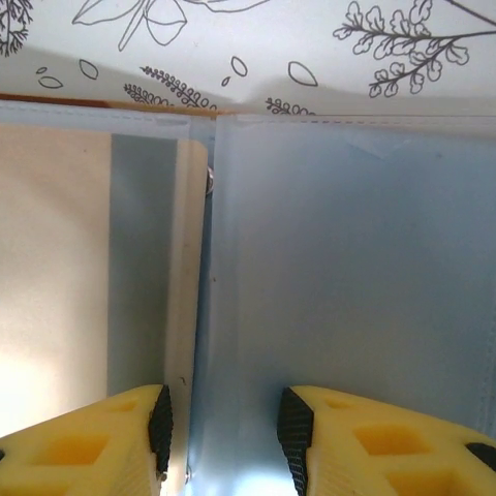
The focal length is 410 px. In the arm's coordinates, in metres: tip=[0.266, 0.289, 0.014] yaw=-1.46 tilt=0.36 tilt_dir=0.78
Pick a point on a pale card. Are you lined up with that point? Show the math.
Pale card: pixel (7, 279)
Going straight down, the gripper lands at: (233, 398)
Offset right in the picture ≈ -0.052 m
Offset up in the picture ≈ 0.028 m
Picture right, in the arm's axes = (cos(yaw), sin(yaw)) = (cos(-1.46), sin(-1.46)) = (0.111, -0.994)
Picture up, in the arm's axes = (-sin(yaw), cos(yaw)) = (0.994, 0.111)
Move = offset right · picture right + offset up · picture up = -0.052 · (0.111, -0.994) + 0.028 · (0.994, 0.111) = (0.022, 0.055) m
Target = tip + move = (0.266, 0.289) + (0.022, 0.055) = (0.288, 0.344) m
Distance to move = √(0.022² + 0.055²) = 0.059 m
Lined up (within 0.02 m)? 0.059 ≥ 0.02, so no
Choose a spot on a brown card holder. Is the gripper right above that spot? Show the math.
Brown card holder: pixel (359, 258)
Going straight down, the gripper lands at: (233, 398)
Offset right in the picture ≈ 0.027 m
Offset up in the picture ≈ 0.034 m
Picture right, in the arm's axes = (cos(yaw), sin(yaw)) = (cos(-1.46), sin(-1.46)) = (0.111, -0.994)
Picture up, in the arm's axes = (-sin(yaw), cos(yaw)) = (0.994, 0.111)
Move = offset right · picture right + offset up · picture up = 0.027 · (0.111, -0.994) + 0.034 · (0.994, 0.111) = (0.037, -0.023) m
Target = tip + move = (0.266, 0.289) + (0.037, -0.023) = (0.303, 0.266) m
Distance to move = √(0.037² + (-0.023)²) = 0.044 m
Lined up (within 0.02 m)? 0.044 ≥ 0.02, so no
